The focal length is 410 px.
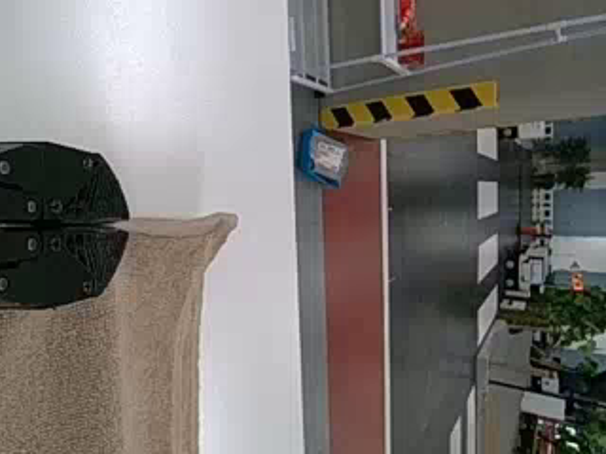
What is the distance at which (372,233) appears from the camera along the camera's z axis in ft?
9.102

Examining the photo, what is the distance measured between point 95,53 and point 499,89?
5.794 ft

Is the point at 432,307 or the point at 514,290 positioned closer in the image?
the point at 432,307

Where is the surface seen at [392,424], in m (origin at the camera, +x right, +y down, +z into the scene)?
(0.674, 1.504, 3.184)

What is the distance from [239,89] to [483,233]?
6.815m

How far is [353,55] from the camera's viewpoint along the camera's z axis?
1994 millimetres

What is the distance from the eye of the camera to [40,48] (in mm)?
213

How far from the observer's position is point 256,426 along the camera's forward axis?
1.253ft

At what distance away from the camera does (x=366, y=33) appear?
6.392 feet

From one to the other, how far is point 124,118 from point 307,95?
6.071ft

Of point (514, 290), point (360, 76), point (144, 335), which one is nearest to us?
point (144, 335)

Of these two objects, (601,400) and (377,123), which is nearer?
(377,123)

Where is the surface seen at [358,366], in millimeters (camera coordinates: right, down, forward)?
(343, 875, 2624)

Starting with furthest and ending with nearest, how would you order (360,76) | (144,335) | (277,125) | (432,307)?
(432,307), (360,76), (277,125), (144,335)

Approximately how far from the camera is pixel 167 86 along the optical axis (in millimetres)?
288

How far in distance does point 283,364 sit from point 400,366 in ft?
10.312

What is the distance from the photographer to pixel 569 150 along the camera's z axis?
12908 millimetres

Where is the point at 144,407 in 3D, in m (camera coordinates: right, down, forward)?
(-0.104, 0.119, 0.260)

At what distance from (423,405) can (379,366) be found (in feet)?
4.248

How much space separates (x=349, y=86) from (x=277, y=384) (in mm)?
1790

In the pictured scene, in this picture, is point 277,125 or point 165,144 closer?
point 165,144

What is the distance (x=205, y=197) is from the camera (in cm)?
32.2

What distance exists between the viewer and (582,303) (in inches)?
316.66
